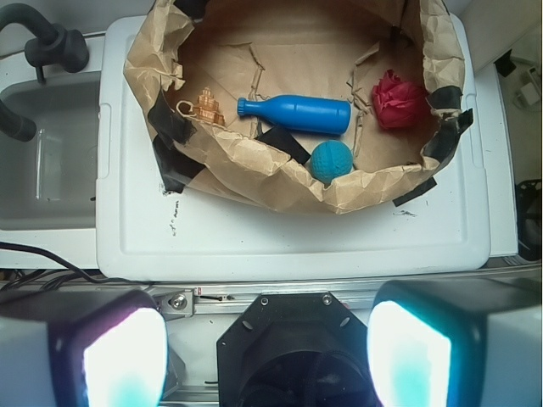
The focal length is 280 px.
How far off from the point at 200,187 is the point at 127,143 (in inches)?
3.95

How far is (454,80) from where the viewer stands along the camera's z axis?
191mm

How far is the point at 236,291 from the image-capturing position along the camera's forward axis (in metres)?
0.28

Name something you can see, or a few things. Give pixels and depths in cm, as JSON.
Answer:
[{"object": "teal textured ball", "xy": [330, 160], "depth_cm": 26.4}, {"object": "white desk", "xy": [298, 236], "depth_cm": 28.4}, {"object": "blue plastic bottle", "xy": [296, 114], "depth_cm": 27.3}]

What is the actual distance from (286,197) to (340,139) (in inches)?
5.20

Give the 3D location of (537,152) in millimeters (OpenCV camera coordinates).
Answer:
(324, -64, 288)

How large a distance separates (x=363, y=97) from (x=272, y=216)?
0.16 meters

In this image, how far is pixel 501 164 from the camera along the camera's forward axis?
289mm

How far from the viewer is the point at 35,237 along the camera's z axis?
0.935ft

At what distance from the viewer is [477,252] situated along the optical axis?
28.2 cm

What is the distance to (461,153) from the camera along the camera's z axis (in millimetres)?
291

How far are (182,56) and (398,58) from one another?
23.1 centimetres

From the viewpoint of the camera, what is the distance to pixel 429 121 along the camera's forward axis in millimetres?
249

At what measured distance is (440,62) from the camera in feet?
0.63

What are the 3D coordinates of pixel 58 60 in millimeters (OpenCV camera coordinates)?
(-214, -158, 280)
